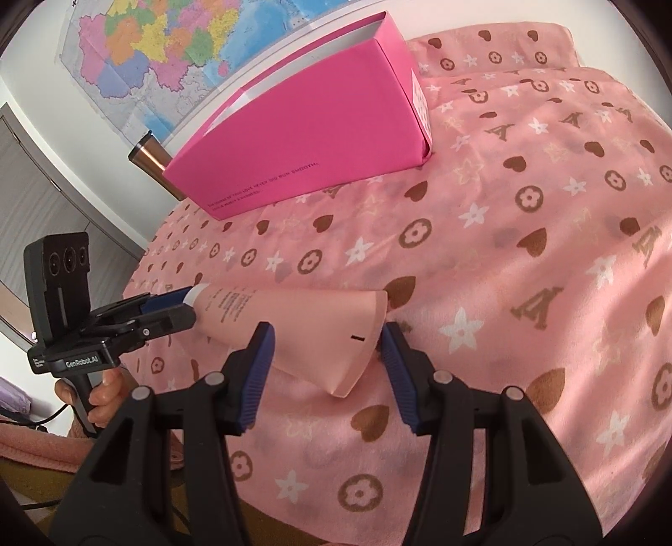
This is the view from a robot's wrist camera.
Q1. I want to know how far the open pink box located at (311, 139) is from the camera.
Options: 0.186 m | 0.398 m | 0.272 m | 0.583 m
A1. 0.186 m

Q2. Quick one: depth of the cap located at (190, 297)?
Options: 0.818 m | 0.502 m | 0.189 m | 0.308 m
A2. 0.189 m

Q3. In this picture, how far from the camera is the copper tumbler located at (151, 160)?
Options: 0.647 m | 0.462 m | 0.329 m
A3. 0.462 m

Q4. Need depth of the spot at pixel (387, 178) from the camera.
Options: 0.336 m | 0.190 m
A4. 0.190 m

